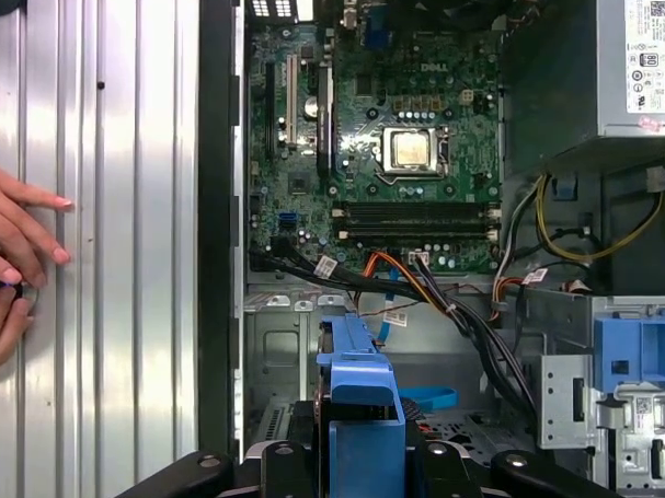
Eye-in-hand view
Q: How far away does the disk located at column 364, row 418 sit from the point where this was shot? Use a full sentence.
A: The disk located at column 364, row 418 lies at roughly 0.11 metres from the camera.
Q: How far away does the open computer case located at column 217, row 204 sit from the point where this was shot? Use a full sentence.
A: The open computer case located at column 217, row 204 lies at roughly 0.27 metres from the camera.
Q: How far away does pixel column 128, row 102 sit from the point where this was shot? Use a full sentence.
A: Pixel column 128, row 102 lies at roughly 0.44 metres from the camera.
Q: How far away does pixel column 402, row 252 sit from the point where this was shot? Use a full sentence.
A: Pixel column 402, row 252 lies at roughly 0.42 metres from the camera.
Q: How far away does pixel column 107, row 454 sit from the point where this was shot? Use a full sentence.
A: Pixel column 107, row 454 lies at roughly 0.43 metres from the camera.
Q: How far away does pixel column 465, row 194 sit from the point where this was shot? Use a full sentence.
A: Pixel column 465, row 194 lies at roughly 0.43 metres from the camera.
